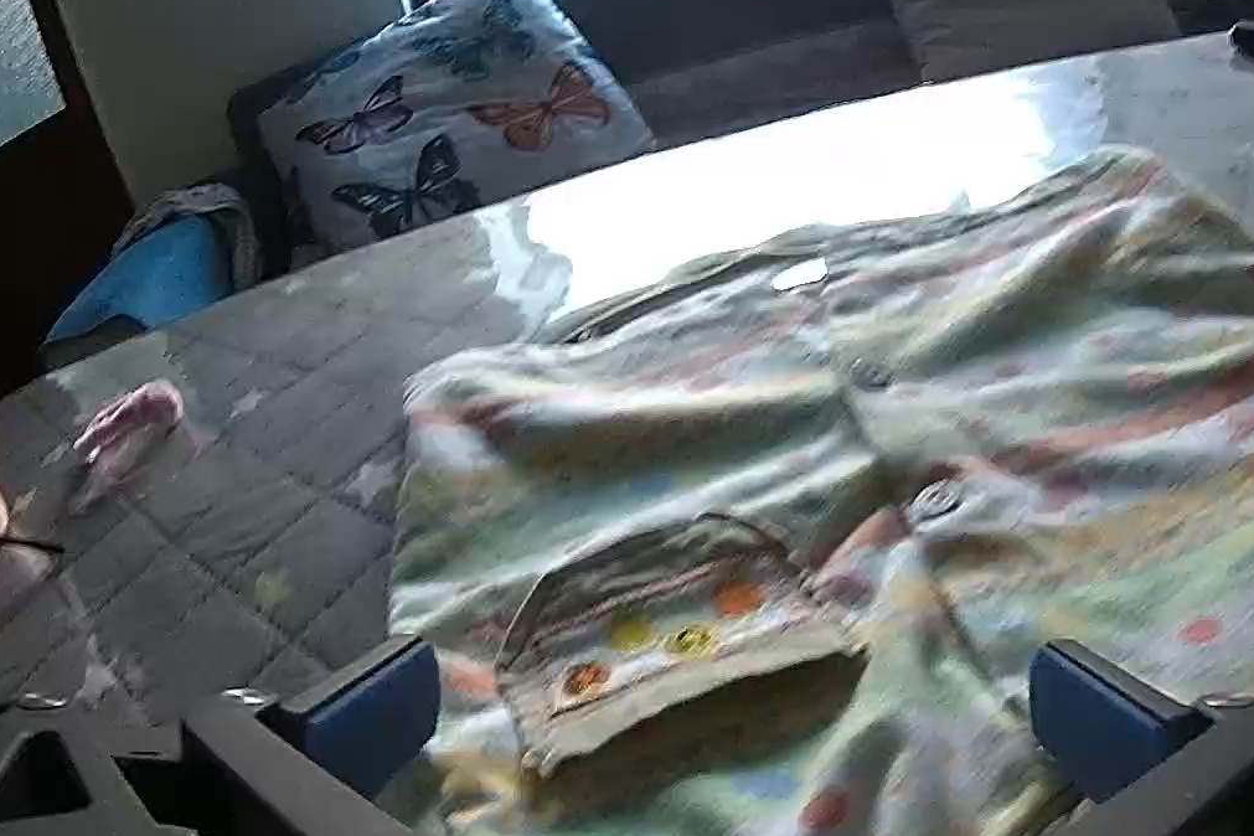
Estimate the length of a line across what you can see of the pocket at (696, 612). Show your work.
Physical span ≈ 8.4 cm
Opposite edges: (500, 690), (805, 570)
Apparent span = √((805 - 500)² + (690 - 570)²) = 328 px
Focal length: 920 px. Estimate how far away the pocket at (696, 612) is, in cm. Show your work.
Distance from the camera = focal length × physical span / apparent span = 920 × 8.4 / 328 = 23.6 cm
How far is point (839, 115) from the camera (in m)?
0.560
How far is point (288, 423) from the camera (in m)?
0.376
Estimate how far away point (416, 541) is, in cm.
27.2
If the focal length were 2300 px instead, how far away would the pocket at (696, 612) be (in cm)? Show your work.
Distance from the camera = focal length × physical span / apparent span = 2300 × 8.4 / 328 = 58.9 cm
